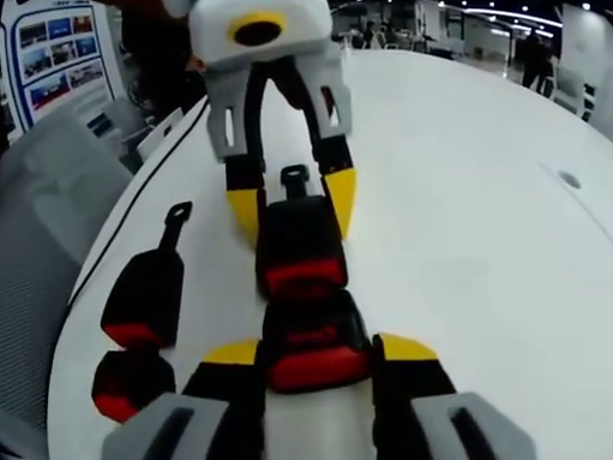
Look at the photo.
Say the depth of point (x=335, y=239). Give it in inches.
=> 5.6 inches.
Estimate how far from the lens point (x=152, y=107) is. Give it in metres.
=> 0.975 metres.
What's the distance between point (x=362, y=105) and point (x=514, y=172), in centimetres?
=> 28.0 centimetres.
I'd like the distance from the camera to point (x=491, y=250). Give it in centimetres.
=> 15.2 centimetres.
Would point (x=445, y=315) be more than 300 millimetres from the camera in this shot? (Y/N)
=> N.
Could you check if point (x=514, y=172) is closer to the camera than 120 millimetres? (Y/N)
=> N.
